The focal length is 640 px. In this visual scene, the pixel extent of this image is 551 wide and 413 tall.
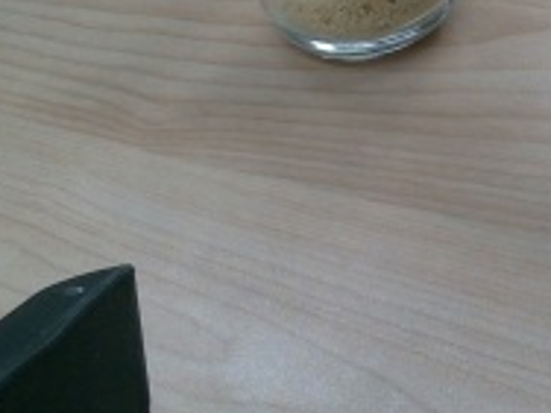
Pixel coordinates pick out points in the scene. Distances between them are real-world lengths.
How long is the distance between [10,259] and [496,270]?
11.9 centimetres

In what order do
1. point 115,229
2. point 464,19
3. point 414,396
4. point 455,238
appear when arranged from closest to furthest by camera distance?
point 414,396, point 455,238, point 115,229, point 464,19

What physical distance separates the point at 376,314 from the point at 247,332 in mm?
28

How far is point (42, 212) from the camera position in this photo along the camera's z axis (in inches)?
7.07

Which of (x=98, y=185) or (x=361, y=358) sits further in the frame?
(x=98, y=185)

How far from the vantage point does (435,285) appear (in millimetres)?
135

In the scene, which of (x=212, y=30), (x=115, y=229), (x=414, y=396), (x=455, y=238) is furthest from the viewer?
(x=212, y=30)

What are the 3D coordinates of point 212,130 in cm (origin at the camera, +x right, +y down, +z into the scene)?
(-1.7, -2.1, 18.5)

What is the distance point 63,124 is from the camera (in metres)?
0.202

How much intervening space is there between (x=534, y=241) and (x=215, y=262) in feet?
0.244

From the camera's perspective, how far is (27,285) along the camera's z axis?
164mm

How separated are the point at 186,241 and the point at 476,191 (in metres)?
0.071

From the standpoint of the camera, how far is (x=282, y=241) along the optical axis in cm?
15.4

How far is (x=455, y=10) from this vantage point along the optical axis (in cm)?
19.6

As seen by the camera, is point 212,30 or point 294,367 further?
point 212,30

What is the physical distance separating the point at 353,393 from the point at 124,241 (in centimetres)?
7.2

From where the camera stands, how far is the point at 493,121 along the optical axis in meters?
0.163

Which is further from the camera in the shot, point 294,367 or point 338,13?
point 338,13

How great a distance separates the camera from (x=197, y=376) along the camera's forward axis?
0.447 ft

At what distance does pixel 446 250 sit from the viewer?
0.141 meters

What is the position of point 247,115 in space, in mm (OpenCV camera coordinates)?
(-7, -25, 186)

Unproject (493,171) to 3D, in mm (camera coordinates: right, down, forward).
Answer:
(54, -9, 152)

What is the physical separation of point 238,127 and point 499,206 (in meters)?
0.076
